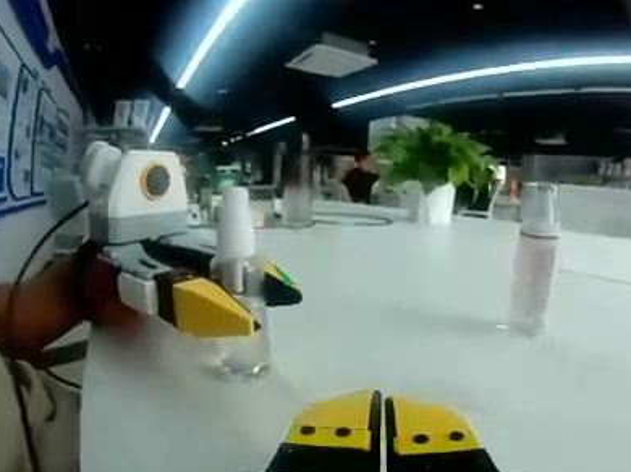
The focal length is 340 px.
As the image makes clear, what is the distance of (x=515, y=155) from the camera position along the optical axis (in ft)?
15.356

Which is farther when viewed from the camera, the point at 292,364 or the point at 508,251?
the point at 508,251

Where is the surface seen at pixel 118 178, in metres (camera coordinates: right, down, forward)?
(-0.140, -0.038, 0.212)

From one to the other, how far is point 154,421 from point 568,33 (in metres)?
3.982

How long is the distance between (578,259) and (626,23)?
334.8cm

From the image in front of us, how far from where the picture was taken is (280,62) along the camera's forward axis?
4241 mm

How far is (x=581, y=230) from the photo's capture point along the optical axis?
0.918 m

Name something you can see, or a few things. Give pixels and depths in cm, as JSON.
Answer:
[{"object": "pump bottle", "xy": [243, 278], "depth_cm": 18.9}, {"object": "green plant", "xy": [432, 159], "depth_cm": 90.0}]

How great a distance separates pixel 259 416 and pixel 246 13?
12.773 ft

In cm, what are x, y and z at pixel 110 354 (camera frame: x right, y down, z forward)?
(-15.1, 8.2, 20.5)

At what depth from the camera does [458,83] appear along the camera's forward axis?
4.285 metres

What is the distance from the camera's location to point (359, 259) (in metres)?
0.525

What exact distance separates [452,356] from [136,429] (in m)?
0.200

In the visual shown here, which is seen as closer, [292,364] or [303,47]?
[292,364]

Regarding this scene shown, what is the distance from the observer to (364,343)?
0.243m

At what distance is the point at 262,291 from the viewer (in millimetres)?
200

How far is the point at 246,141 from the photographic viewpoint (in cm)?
586.8

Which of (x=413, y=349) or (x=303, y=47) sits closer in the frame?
(x=413, y=349)
